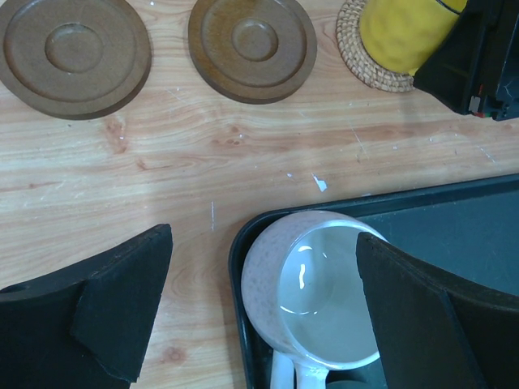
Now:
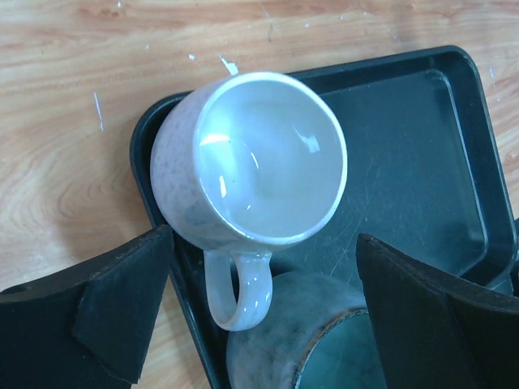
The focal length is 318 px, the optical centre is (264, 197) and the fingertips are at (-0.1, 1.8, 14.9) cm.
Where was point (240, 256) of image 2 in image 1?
[300, 368]
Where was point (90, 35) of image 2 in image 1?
[216, 158]
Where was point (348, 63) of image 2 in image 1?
[431, 187]
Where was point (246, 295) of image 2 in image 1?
out of view
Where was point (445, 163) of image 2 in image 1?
out of view
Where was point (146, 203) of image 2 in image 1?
[233, 291]
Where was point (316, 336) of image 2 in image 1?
out of view
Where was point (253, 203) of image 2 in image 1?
[324, 308]
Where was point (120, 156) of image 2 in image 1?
[222, 251]
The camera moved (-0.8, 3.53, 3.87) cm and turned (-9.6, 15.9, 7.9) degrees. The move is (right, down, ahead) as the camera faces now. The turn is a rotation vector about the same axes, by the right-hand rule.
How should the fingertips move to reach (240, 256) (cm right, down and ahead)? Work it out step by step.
Same point in image 1: (300, 368)
Lens distortion: small
With the camera's turn undone = (300, 368) rotated by (9.6, -15.9, -7.9) degrees = (230, 304)
Parallax in y = 304 - 256 = 48 px
Pixels from centre = 304 - 197 = 107 px
Depth = (focal length · move down - pixels from centre · move ahead) / parallax = (318 · 3.53 - 107 · 3.87) / 48 = (1122.54 - 414.09) / 48 = 708.45 / 48 = 14.8 cm
Right of the camera = (x - centre x) · depth / focal length = (240 - 264) · 14.8 / 318 = -1.1 cm
Down from the camera = (y - centre y) · depth / focal length = (256 - 197) · 14.8 / 318 = 2.7 cm
Offset = (right, down, depth) - fingertips = (-1.1, 2.7, 14.8) - (-0.1, 1.8, 14.9) = (-1.0, 0.9, -0.1) cm
Between the fingers? yes
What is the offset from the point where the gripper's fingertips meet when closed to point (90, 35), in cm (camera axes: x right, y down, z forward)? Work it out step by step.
Same point in image 1: (216, 158)
Lens distortion: small
With the camera's turn undone = (216, 158) rotated by (9.6, -15.9, -7.9) degrees = (106, 110)
Parallax in y = 110 - 35 = 75 px
Pixels from centre = 110 - 197 = -87 px
Depth = (focal length · move down - pixels from centre · move ahead) / parallax = (318 · 3.53 - (-87) · 3.87) / 75 = (1122.54 - (-336.69)) / 75 = 1459.23 / 75 = 19.5 cm
Right of the camera ≈ -10.9 cm
Down from the camera ≈ -10.1 cm
Offset = (right, down, depth) - fingertips = (-10.9, -10.1, 19.5) - (-0.1, 1.8, 14.9) = (-10.8, -11.9, 4.6) cm
Between the fingers? no
